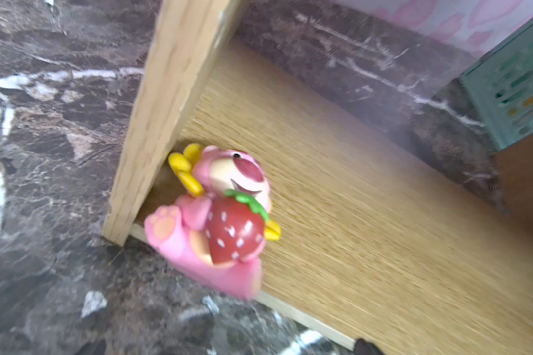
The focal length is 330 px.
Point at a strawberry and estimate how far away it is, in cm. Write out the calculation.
Location: (213, 220)
Endpoints: (235, 199), (235, 262)
Size in the image = 262 - 199 = 63 px
Real size ~ 2.0 cm
Depth = focal length * real size / size in the image = 330 * 2.0 / 63 = 10.5 cm
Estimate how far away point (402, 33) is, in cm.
41.4
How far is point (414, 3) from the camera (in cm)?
44.1
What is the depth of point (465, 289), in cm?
21.0
